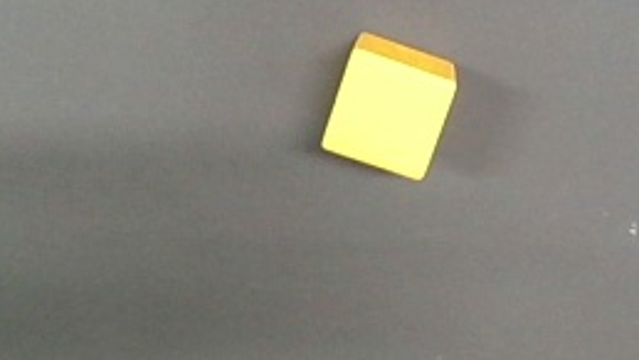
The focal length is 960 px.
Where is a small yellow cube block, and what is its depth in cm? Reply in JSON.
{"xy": [395, 92], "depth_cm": 43.6}
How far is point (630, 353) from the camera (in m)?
0.53
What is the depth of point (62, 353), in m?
0.53
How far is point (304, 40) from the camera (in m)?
0.48
